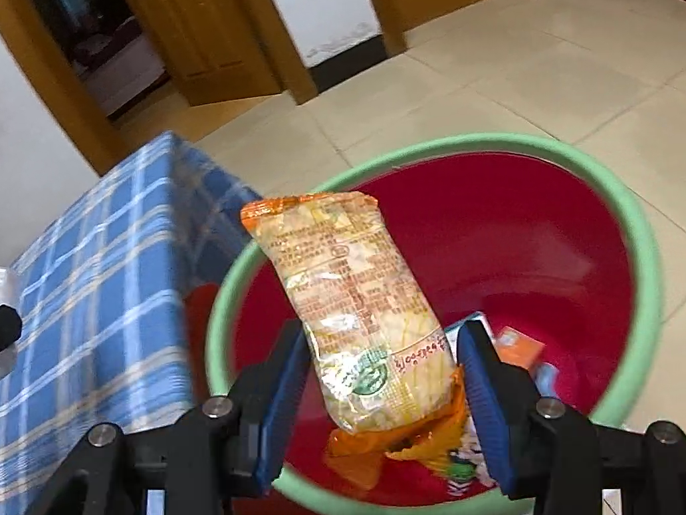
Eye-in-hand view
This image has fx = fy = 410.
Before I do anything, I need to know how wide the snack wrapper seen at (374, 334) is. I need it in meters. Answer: Roughly 0.036 meters.
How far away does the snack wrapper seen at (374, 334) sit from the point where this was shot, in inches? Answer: I'd say 4.3 inches.
